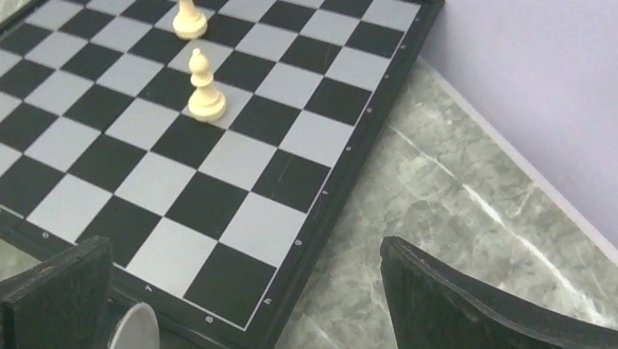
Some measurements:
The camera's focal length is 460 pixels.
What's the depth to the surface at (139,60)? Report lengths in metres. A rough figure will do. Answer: 0.33m.
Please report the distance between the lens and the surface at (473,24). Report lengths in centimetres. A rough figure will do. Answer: 35cm.
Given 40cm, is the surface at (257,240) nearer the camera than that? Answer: Yes.
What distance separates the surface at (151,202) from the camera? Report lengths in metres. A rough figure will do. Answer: 0.25m.
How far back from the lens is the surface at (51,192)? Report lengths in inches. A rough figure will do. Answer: 10in.
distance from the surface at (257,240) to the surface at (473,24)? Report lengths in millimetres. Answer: 232mm.
